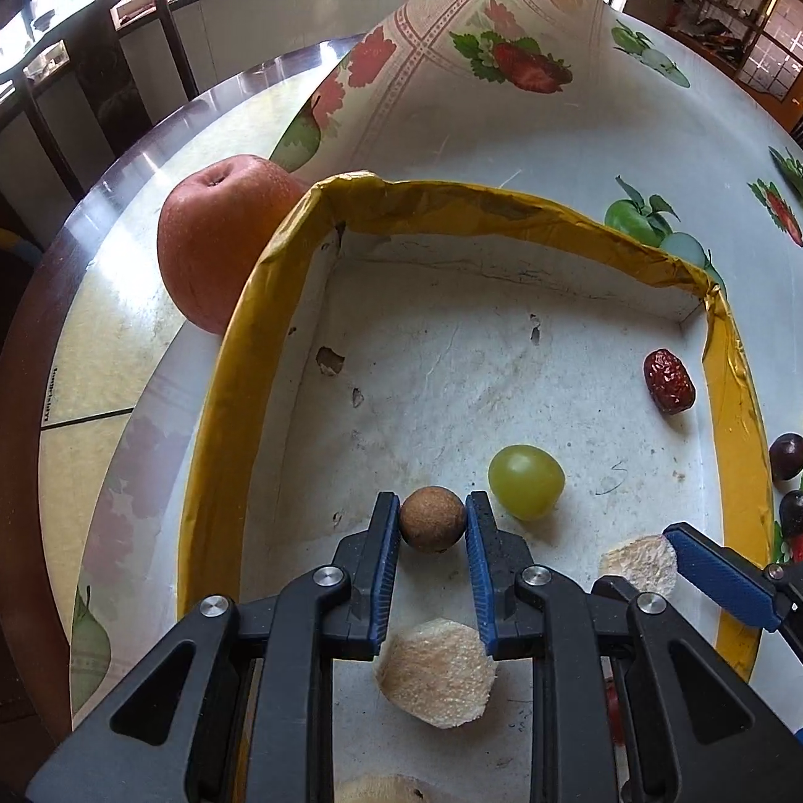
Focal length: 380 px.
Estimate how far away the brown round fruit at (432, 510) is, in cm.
11.7
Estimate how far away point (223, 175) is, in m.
0.11
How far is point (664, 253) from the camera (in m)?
0.14
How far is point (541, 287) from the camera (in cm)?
16.1
